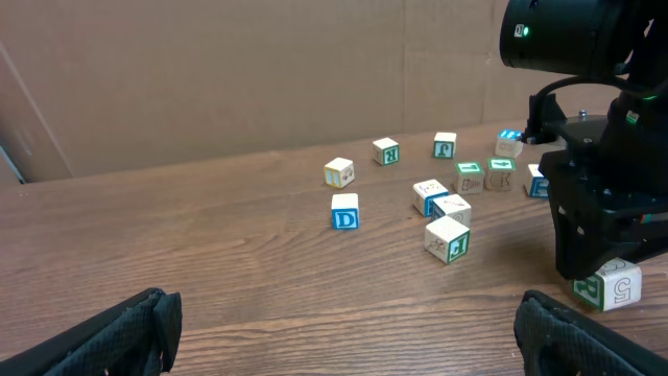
- In which direction, leftward or rightward from the camera, would a sideways sweep of the animal-picture cube at (430, 189) bring it into contact with the letter cube at (609, 290)?
- rightward
- To close the sideways distance to the letter cube at (609, 290), should the arm shift left or right as seen by the wrist camera?
- right
- Moving at the same steady speed straight from the camera, which could the gripper reach last, the letter cube at (609, 290) or the animal-picture cube at (430, 189)?
- the animal-picture cube
